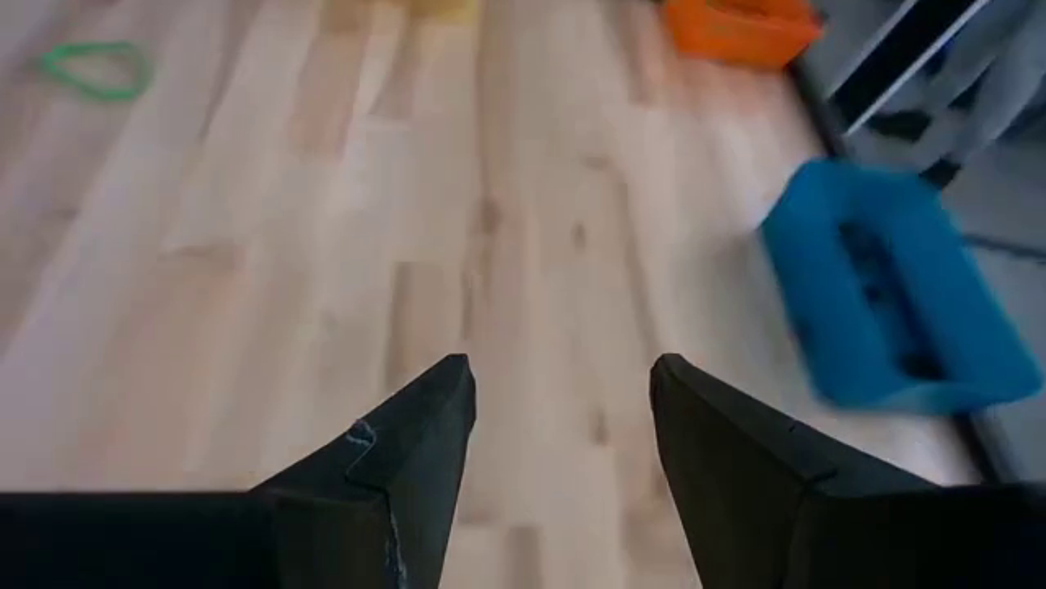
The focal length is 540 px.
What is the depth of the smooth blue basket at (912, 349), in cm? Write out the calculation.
Actual span: about 19.6 cm
Opposite edges: (806, 166), (947, 413)
Apparent span = sqrt((947 - 806)^2 + (413 - 166)^2) = 284 px
Depth = focal length * actual span / apparent span = 540 * 19.6 / 284 = 37.3 cm
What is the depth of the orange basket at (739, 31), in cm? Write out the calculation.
Actual span: about 15.0 cm
Opposite edges: (672, 34), (819, 34)
Apparent span = 819 - 672 = 147 px
Depth = focal length * actual span / apparent span = 540 * 15.0 / 147 = 55.1 cm
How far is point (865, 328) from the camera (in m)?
0.325
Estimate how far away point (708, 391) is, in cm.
8.6
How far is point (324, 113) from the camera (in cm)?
38.4
